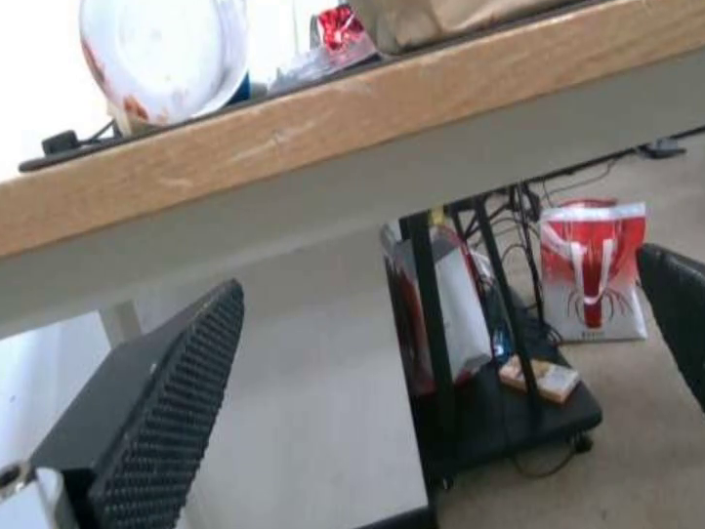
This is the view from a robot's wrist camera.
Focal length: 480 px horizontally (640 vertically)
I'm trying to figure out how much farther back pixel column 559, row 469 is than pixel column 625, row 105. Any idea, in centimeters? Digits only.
80.8
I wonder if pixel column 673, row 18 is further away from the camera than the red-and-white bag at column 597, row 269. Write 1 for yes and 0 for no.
0
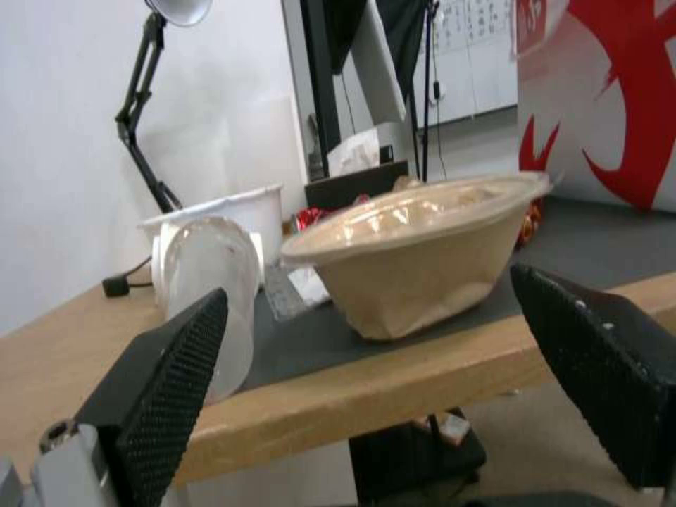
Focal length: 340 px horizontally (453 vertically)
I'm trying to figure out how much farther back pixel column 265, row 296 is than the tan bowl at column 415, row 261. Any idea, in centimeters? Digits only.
19.2
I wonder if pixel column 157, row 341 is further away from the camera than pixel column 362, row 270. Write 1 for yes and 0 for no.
0
